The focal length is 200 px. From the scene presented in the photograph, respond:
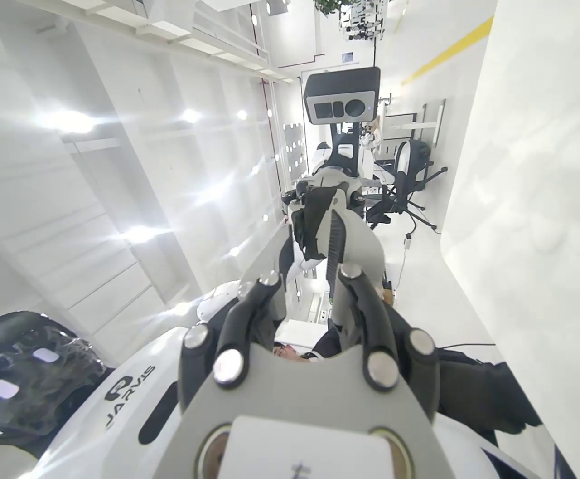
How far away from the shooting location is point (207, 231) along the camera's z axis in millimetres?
4604

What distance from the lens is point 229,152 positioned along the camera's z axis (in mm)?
5014

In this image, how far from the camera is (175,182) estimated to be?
3.914m

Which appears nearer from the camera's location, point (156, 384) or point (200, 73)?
point (156, 384)

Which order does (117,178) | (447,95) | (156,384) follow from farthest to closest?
(117,178)
(447,95)
(156,384)

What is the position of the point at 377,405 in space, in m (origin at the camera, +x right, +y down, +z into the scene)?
(0.018, 0.046, 0.051)

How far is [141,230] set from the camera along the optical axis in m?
3.502

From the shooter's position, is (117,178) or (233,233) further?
(233,233)

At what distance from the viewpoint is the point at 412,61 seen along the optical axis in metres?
3.368

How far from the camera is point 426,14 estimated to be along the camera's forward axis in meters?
2.834

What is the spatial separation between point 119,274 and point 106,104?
8.675ft

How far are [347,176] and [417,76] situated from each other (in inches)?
164.46

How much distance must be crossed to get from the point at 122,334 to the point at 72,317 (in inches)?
32.67

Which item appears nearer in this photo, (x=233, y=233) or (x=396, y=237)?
(x=396, y=237)

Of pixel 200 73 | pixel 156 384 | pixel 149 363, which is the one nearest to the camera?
pixel 156 384

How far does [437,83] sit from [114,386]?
3.472 metres

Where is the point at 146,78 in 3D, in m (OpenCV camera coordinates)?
(-2.764, -2.500, 3.465)

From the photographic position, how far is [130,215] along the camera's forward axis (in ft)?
11.024

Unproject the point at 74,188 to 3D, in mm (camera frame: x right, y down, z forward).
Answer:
(-3265, -492, 2824)

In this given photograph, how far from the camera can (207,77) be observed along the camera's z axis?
4.421m

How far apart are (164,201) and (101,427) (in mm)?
4309

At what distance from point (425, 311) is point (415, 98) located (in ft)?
10.639

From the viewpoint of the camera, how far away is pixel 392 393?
5.3 cm
